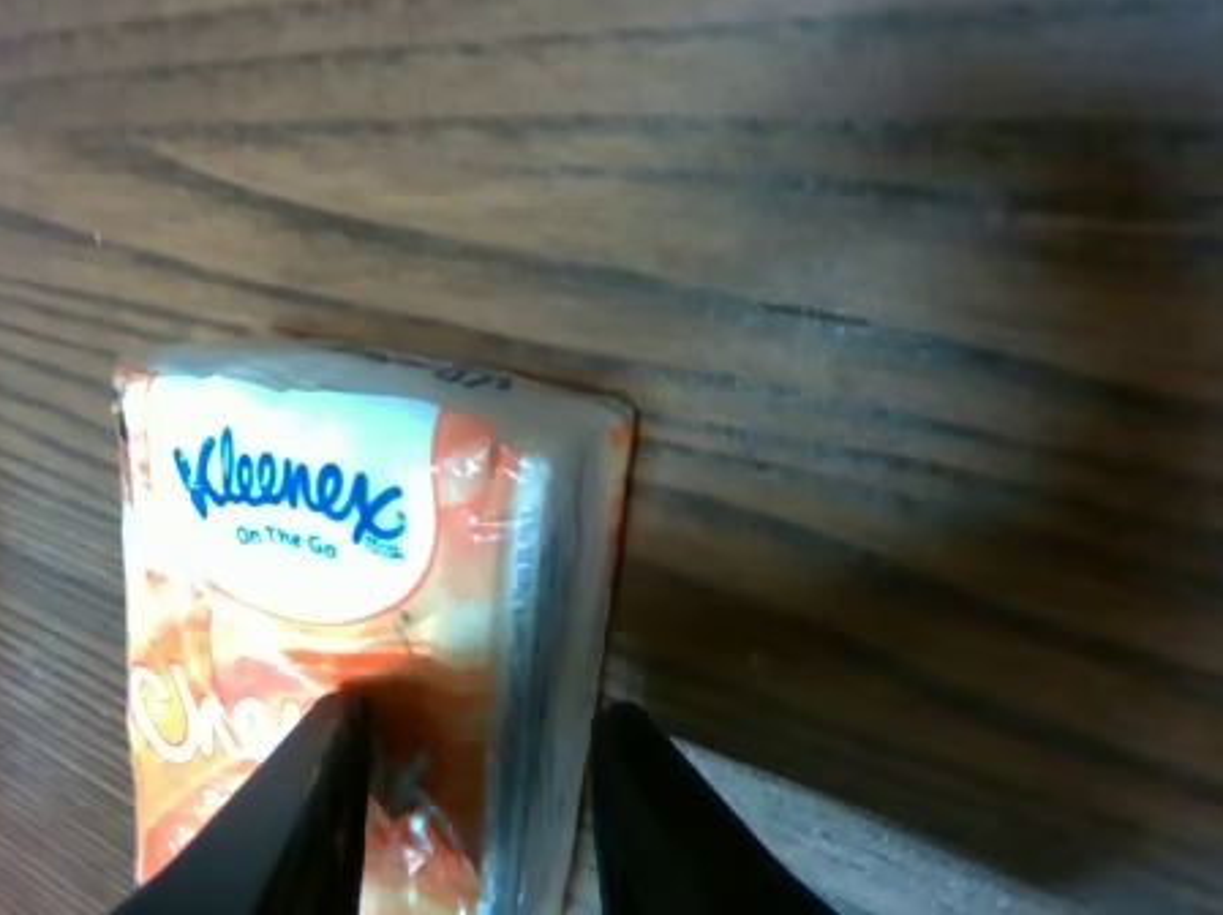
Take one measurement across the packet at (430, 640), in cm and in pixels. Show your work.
Actual span ≈ 5.6 cm
Edges: (128, 598), (597, 664)
Span in pixels = √((597 - 128)² + (664 - 598)²) = 474 px
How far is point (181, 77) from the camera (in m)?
0.116
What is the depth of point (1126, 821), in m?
0.080
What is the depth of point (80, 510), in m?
0.146
